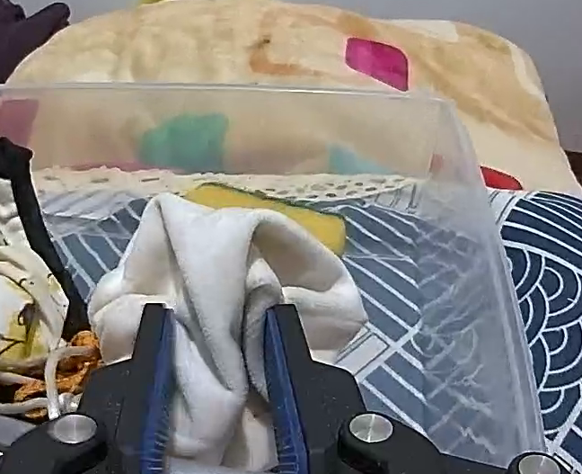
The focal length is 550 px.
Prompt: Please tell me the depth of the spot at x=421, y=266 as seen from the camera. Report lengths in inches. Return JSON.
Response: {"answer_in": 9.3}

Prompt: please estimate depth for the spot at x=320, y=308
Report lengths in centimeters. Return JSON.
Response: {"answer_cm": 13.4}

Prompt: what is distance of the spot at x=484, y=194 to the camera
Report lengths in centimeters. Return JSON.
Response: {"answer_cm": 16.3}

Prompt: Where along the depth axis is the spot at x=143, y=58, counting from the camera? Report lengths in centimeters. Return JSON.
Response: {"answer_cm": 63.6}

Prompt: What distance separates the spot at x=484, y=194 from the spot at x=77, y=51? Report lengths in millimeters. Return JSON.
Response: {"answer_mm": 622}

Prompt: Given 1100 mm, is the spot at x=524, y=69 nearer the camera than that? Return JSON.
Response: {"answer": true}

